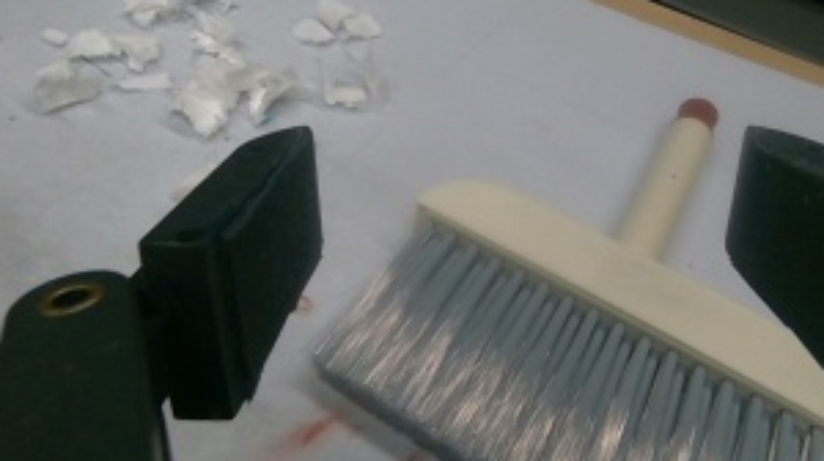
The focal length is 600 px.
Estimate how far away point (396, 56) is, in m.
0.344
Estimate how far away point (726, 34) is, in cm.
51.6
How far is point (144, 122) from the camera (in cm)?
26.0
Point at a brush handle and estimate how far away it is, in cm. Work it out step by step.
Pixel: (649, 220)
Edges: (650, 167), (691, 185)
Apparent size = √((691 − 650)² + (185 − 167)²) = 45 px
Physical size ≈ 2.1 cm
Depth = focal length × physical size ÷ apparent size = 600 × 2.1 ÷ 45 = 28.0 cm
